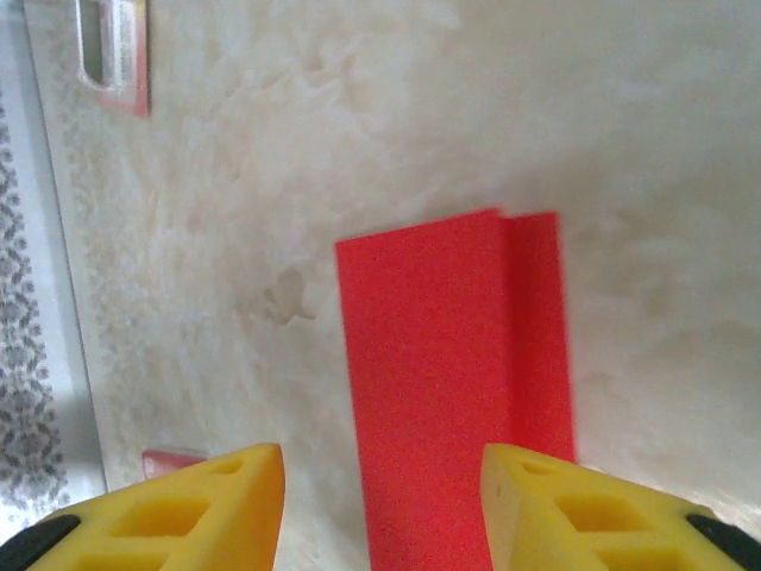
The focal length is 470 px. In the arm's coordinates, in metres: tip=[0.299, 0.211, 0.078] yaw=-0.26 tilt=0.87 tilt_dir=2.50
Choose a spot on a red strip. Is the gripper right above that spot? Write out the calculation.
Red strip: at (423, 303)
Where the gripper would land: (548, 385)
Gap right in the image ≈ -0.042 m
Gap up in the image ≈ 0.020 m
Image right, in the arm's axes = (cos(yaw), sin(yaw)) = (cos(-0.26), sin(-0.26)) = (0.966, -0.257)
Image up, in the arm's axes = (-sin(yaw), cos(yaw)) = (0.257, 0.966)
Move = gap right × image right + gap up × image up = -0.042 × (0.966, -0.257) + 0.020 × (0.257, 0.966) = (-0.035, 0.030) m
Goal = tip + move = (0.299, 0.211) + (-0.035, 0.030) = (0.264, 0.241) m
Distance to move = √((-0.035)² + 0.030²) = 0.046 m
Lined up (within 0.02 m)? 0.046 ≥ 0.02, so no
